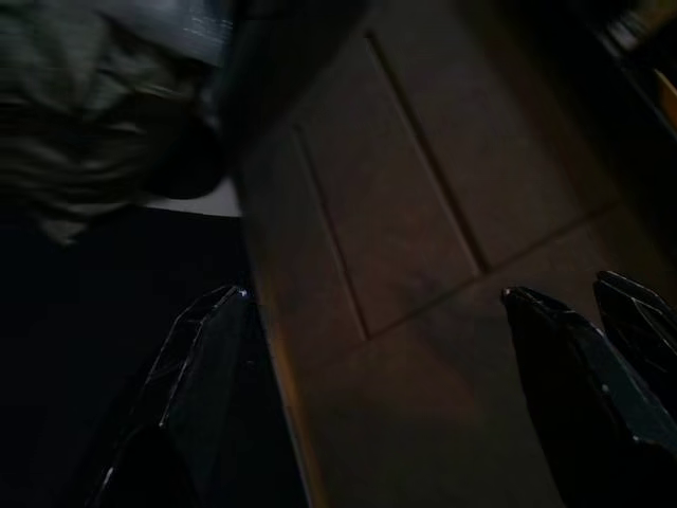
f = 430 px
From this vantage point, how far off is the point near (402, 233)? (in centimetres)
68 centimetres
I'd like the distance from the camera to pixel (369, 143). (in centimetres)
74 centimetres
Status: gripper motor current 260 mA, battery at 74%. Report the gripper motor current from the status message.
260 mA
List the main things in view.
Crumpled cloth, grooved brown panel, dark gripper fingers
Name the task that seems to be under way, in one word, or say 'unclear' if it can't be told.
Unclear
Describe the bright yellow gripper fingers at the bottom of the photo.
They're black, not bright yellow
